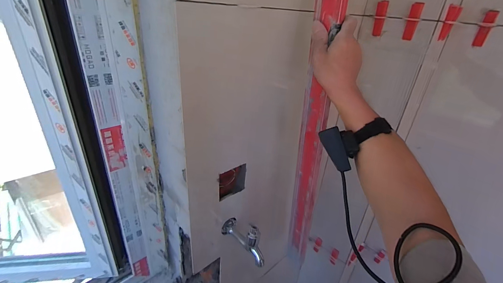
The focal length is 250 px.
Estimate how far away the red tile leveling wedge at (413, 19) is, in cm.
56.2
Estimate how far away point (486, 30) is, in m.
0.565
